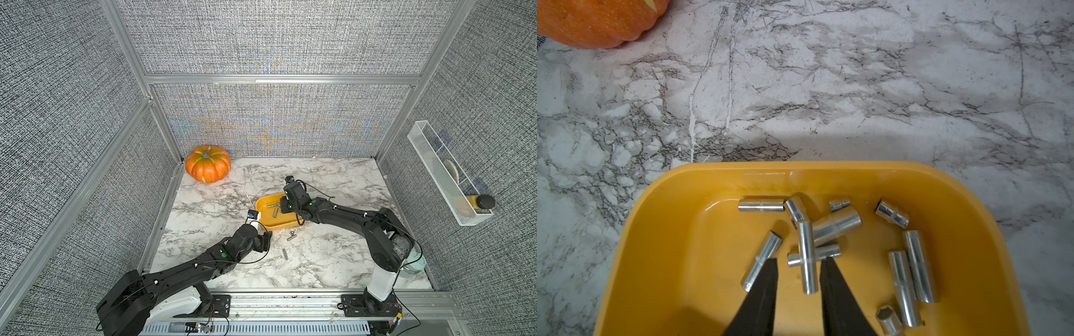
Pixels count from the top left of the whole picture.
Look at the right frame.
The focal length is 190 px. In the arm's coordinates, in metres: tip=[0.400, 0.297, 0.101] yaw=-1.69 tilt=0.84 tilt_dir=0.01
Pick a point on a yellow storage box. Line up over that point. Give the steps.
Yellow storage box: at (828, 169)
Where the gripper would land: (810, 259)
Error right in the picture: about 0.016 m
Error up in the picture: about 0.056 m
Picture right, in the arm's axes = (cos(yaw), sin(yaw)) = (cos(-1.69), sin(-1.69)) = (-0.119, -0.993)
Picture up, in the arm's axes = (-sin(yaw), cos(yaw)) = (0.993, -0.119)
Move = error right * picture right + error up * picture up = 0.016 * (-0.119, -0.993) + 0.056 * (0.993, -0.119) = (0.054, -0.023) m
Goal = tip + move = (0.400, 0.297) + (0.054, -0.023) = (0.454, 0.274) m
Distance to move = sqrt(0.054^2 + (-0.023)^2) = 0.059 m
Lined up before the move (within 0.02 m)? 0.059 >= 0.02, so no
